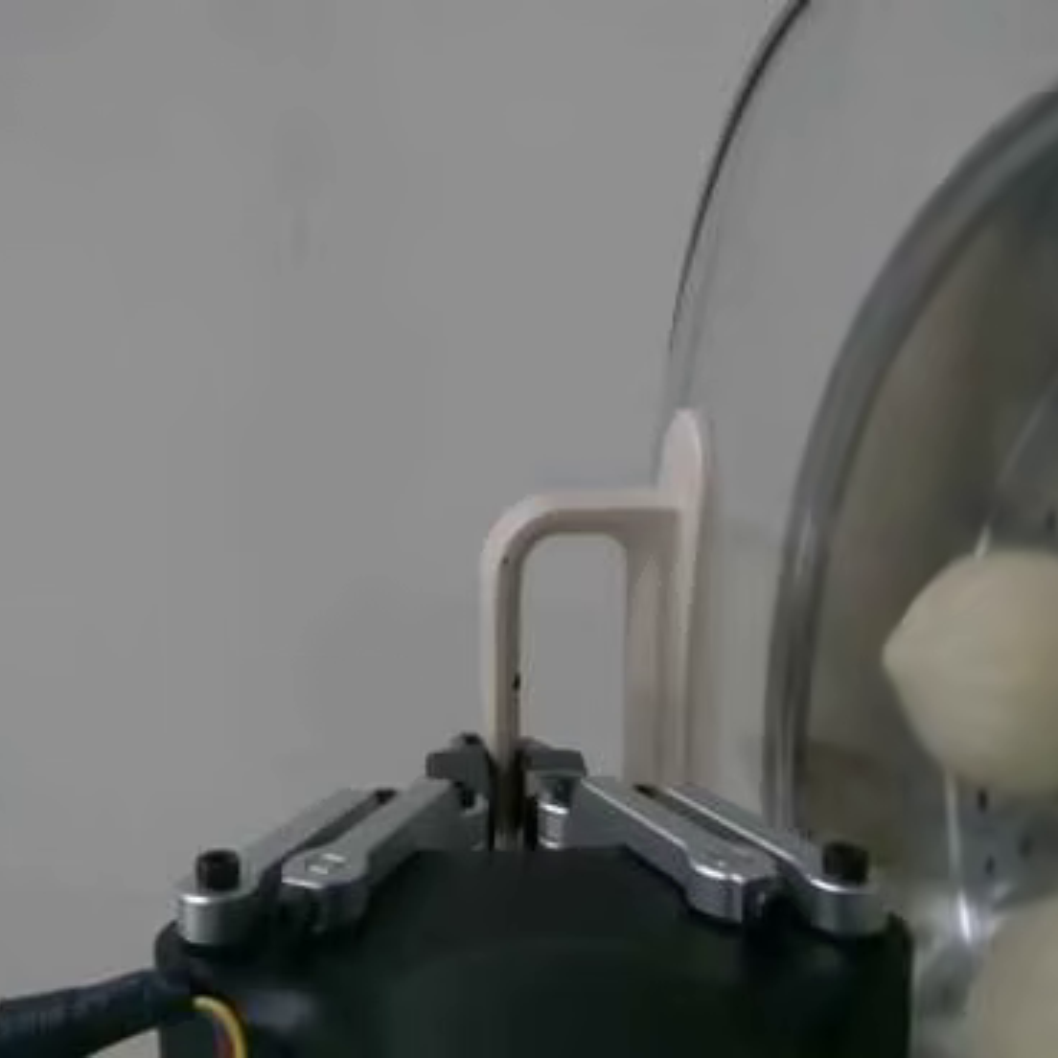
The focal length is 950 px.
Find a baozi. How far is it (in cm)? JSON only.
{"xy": [1004, 659], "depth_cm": 27.7}
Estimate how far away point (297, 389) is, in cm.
50.4
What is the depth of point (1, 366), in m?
0.506
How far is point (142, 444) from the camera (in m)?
0.510
